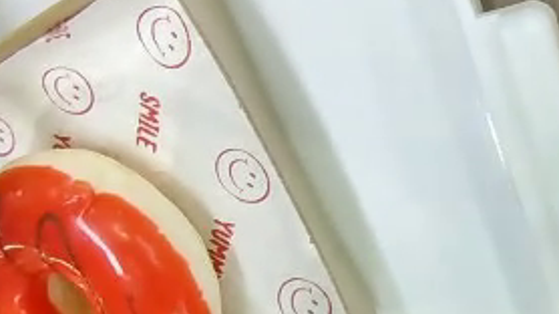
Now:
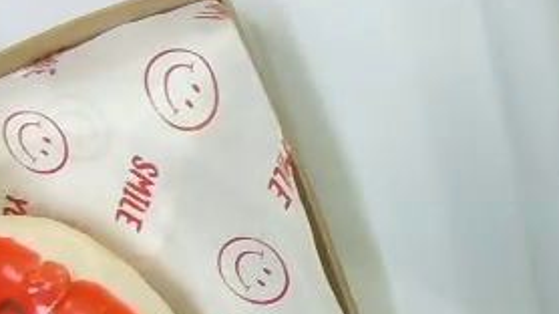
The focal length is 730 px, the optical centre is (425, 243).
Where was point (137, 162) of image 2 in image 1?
[144, 97]
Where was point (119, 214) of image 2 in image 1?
[138, 139]
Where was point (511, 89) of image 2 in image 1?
[418, 8]
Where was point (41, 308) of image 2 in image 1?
[73, 218]
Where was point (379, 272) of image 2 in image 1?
[339, 170]
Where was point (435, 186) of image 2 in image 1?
[371, 94]
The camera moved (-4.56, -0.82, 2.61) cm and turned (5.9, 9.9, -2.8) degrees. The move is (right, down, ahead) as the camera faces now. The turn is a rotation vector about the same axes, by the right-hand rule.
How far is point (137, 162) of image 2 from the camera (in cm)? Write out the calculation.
In image 1: (144, 97)
Lens distortion: too large to triangulate
Estimated depth ≈ 15.5 cm
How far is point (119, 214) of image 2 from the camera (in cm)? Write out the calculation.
In image 1: (138, 139)
Lens distortion: too large to triangulate
Estimated depth ≈ 16.2 cm
